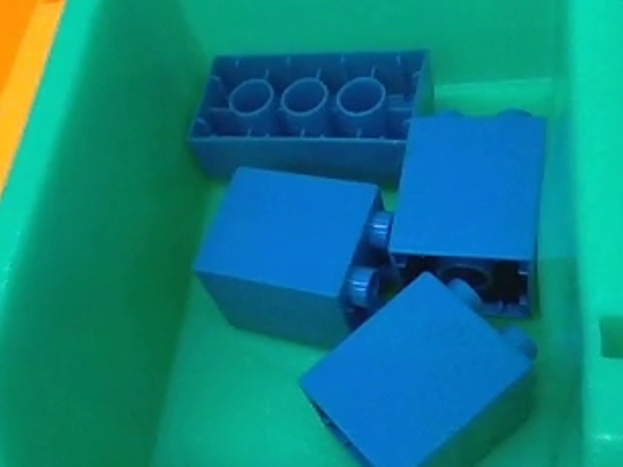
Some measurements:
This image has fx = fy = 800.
Prompt: Is the measured width of the blue lego @ (429, 384) above 1.6 cm?
Response: Yes

Prompt: Relative to the blue brick @ (473, 167), is the blue lego @ (429, 384) up or down in the image?
Response: Down

